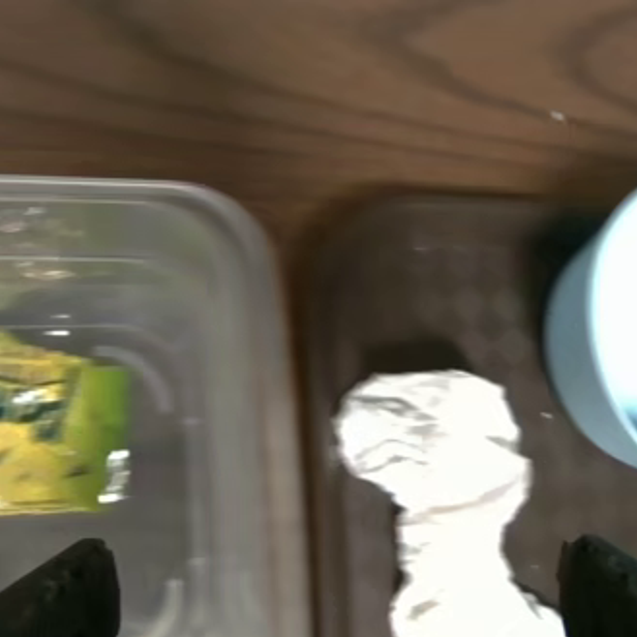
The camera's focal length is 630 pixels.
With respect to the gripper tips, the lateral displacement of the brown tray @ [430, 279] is 3.9 centimetres right.
